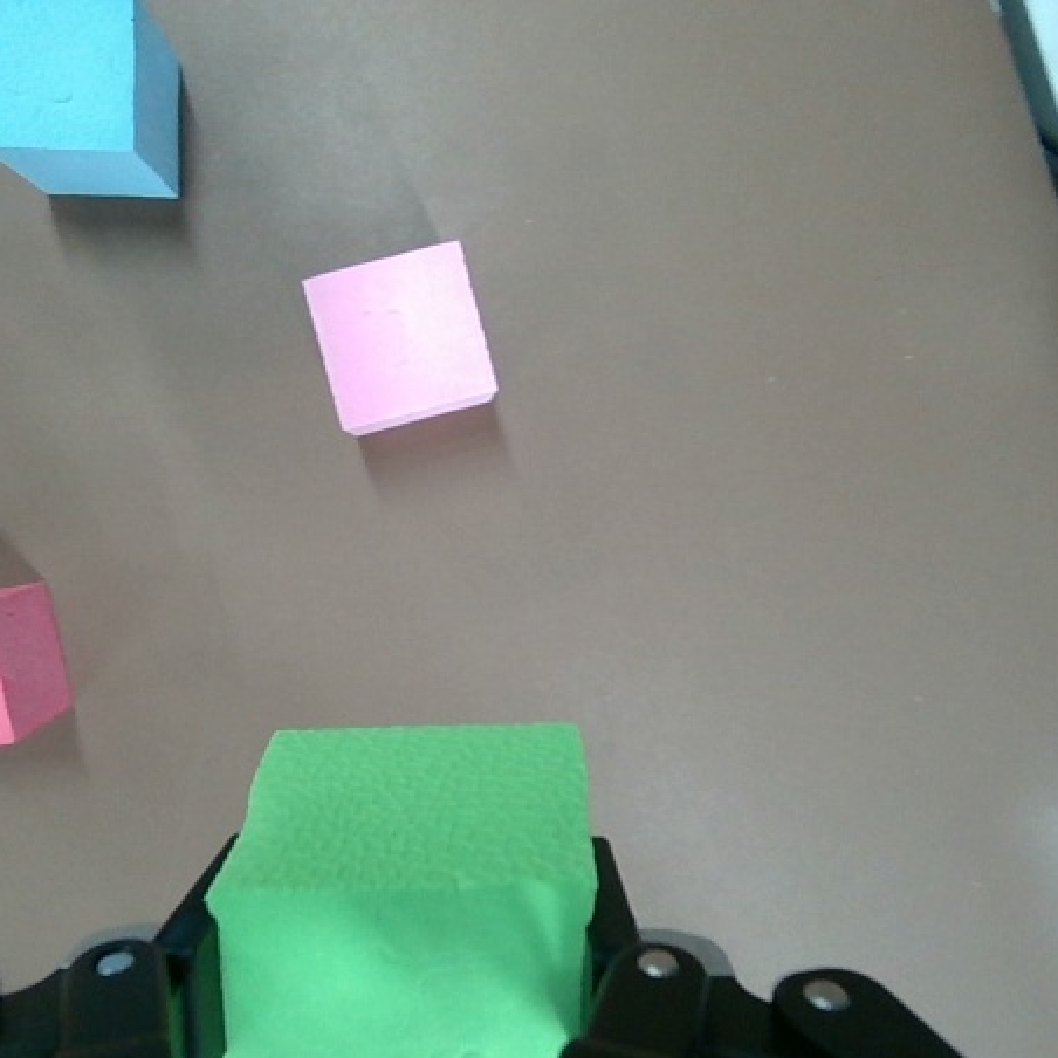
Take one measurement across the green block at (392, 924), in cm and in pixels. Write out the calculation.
Real size ≈ 5.0 cm
Edge pixels: (218, 924), (586, 924)
Size in pixels = 586 - 218 = 368 px
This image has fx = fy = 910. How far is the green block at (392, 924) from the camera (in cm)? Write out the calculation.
Distance = focal length × real size / size in pixels = 910 × 5.0 / 368 = 12.4 cm
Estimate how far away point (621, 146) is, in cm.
40.3
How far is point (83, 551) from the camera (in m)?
0.419
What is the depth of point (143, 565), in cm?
42.0
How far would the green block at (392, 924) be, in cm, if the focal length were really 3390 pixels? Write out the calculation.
Distance = focal length × real size / size in pixels = 3390 × 5.0 / 368 = 46.1 cm
